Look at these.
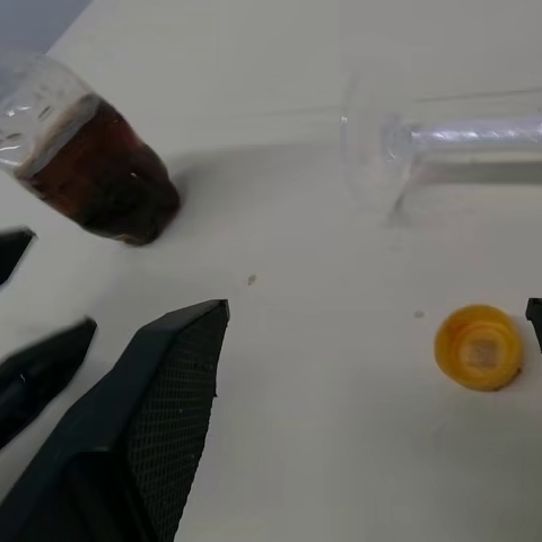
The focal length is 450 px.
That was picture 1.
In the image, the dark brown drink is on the left.
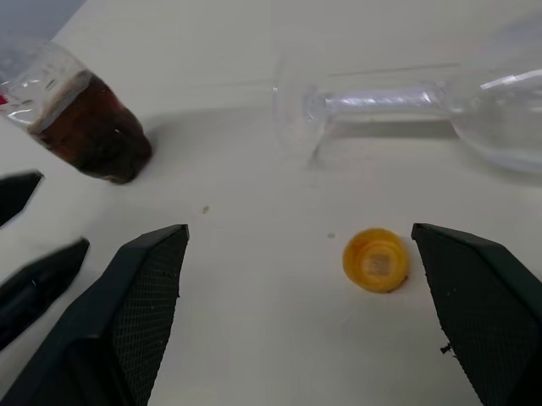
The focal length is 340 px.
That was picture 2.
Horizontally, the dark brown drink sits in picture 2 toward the left.
